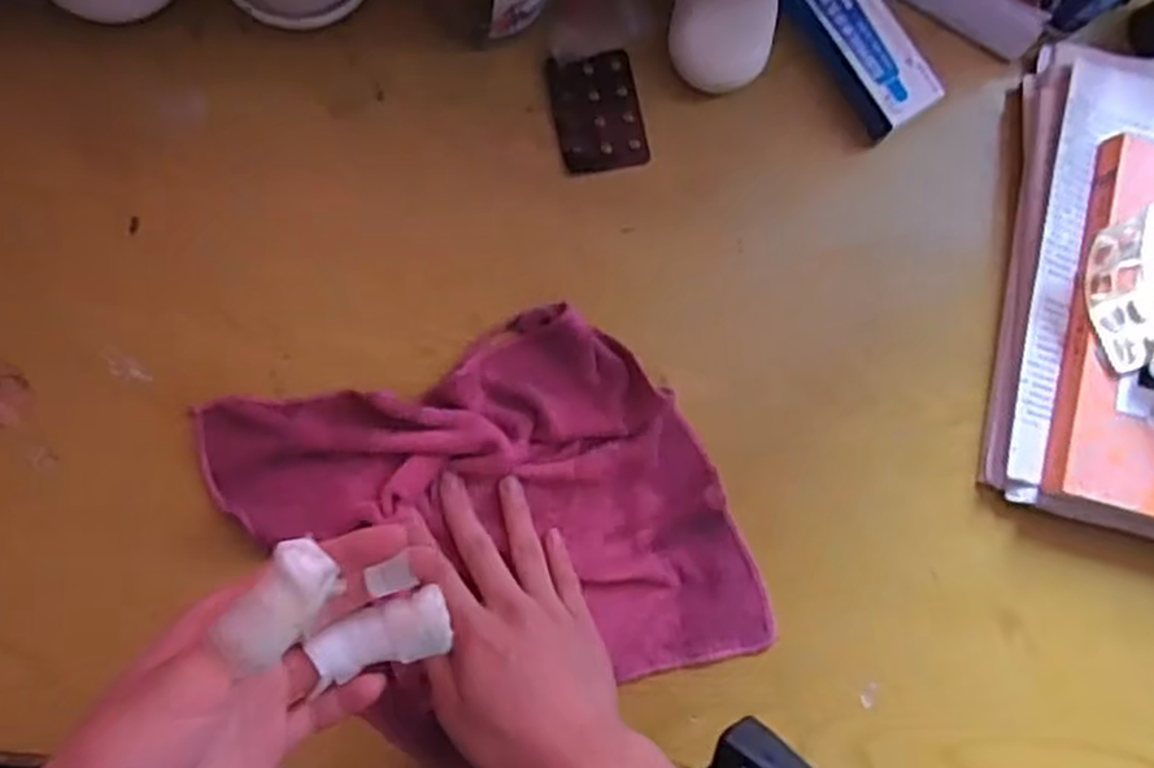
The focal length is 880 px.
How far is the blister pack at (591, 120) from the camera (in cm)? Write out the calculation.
Edge pixels: (583, 57), (607, 172)
Real size ≈ 7.4 cm
Size in pixels = √((607 − 583)² + (172 − 57)²) = 117 px
Depth = focal length × real size / size in pixels = 880 × 7.4 / 117 = 55.7 cm
